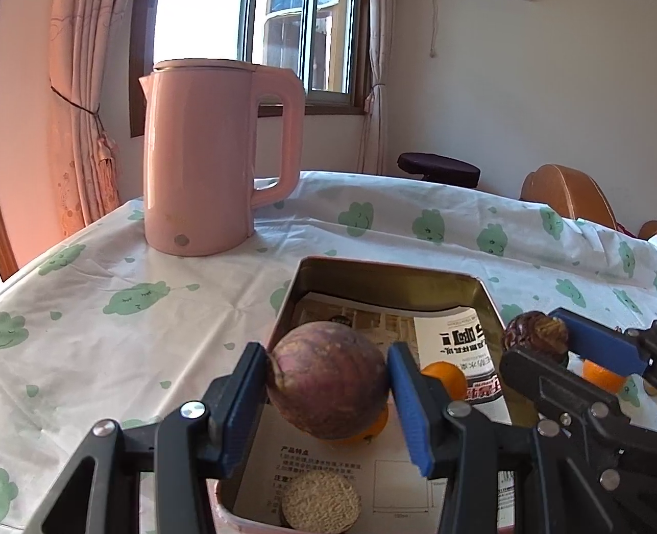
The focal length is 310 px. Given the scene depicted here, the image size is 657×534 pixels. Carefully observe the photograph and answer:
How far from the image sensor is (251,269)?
30.7cm

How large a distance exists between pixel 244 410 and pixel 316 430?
0.102 ft

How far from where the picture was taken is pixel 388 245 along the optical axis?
0.368 m

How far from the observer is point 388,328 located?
24.4cm

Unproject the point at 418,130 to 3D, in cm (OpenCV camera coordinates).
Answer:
(73.2, -111.3, 229.9)

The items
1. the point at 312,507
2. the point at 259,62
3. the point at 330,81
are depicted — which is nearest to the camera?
the point at 312,507

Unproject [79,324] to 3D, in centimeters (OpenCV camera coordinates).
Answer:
(-21.3, 4.9, 20.1)

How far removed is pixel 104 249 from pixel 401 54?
2.611m

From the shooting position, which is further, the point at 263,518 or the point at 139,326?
the point at 139,326

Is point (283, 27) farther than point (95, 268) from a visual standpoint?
Yes

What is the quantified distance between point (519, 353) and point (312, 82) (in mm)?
1927

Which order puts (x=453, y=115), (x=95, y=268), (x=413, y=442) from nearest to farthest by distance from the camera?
(x=413, y=442)
(x=95, y=268)
(x=453, y=115)

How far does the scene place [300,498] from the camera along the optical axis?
0.100m

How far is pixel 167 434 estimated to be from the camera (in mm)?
62

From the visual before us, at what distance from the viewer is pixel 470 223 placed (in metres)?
0.385

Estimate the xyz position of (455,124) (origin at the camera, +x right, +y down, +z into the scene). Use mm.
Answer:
(1005, -1134, 2150)

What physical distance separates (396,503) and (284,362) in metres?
0.101

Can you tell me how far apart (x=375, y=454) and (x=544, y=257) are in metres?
0.373

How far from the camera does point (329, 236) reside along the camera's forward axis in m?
0.374

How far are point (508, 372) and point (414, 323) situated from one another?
0.478ft

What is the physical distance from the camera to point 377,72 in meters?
1.950

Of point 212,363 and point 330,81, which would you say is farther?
point 330,81

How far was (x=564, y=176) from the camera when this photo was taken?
114.2cm
